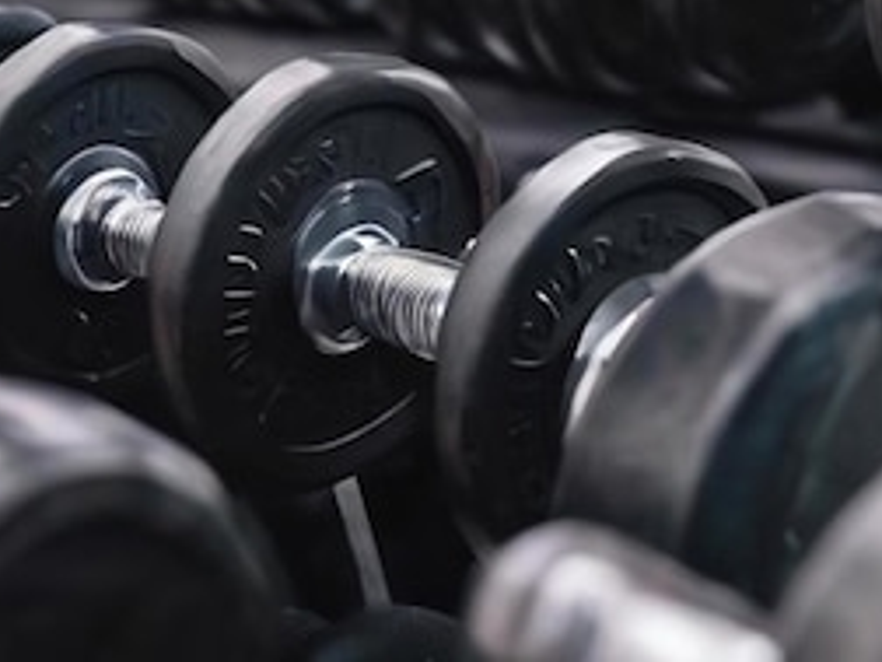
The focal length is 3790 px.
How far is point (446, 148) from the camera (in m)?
1.70
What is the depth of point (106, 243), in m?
1.72
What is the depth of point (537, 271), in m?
1.52
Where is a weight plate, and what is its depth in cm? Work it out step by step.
Pixel: (257, 246)
Endpoints: (236, 471), (376, 57)
Apparent size = sqrt((376 - 236)^2 + (471 - 57)^2) = 437 px
True size: about 19.0 cm
Distance = focal length * true size / apparent size = 3790 * 19.0 / 437 = 164.8 cm
